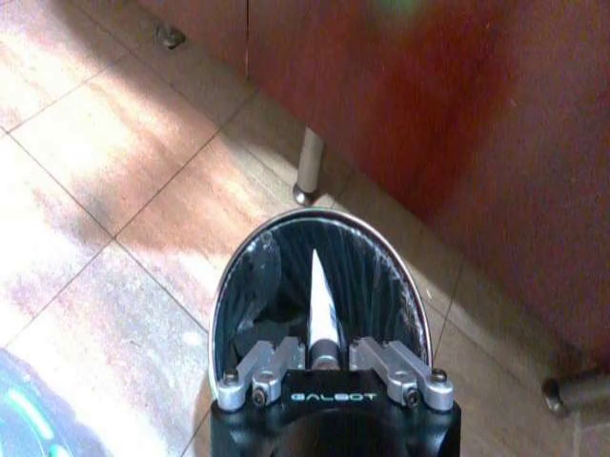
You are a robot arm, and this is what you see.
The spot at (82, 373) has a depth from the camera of 681 mm.
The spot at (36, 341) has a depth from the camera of 687 mm.
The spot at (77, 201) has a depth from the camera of 818 mm.
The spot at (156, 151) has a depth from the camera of 910 mm.
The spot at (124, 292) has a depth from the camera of 758 mm.
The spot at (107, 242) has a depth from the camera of 794 mm.
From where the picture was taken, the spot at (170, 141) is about 930 mm away.
